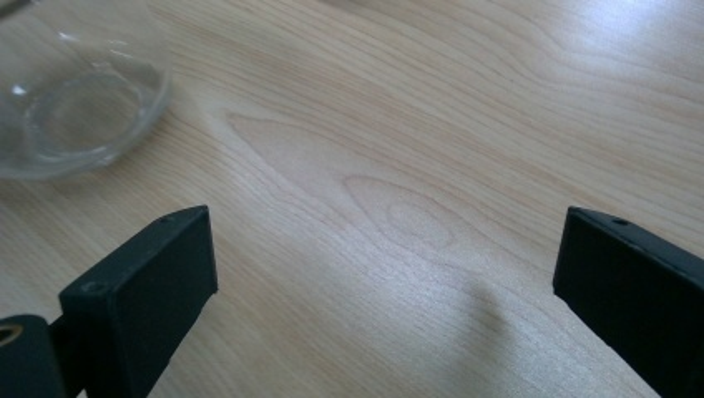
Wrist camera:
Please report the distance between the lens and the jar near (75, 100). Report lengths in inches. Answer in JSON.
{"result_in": 6}

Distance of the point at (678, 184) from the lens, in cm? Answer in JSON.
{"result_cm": 14}

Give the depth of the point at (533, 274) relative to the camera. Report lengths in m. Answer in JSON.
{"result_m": 0.12}

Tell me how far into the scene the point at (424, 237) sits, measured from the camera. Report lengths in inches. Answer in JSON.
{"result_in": 5}

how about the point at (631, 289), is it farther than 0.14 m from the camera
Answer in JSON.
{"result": false}

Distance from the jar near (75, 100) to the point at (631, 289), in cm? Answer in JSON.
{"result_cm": 20}

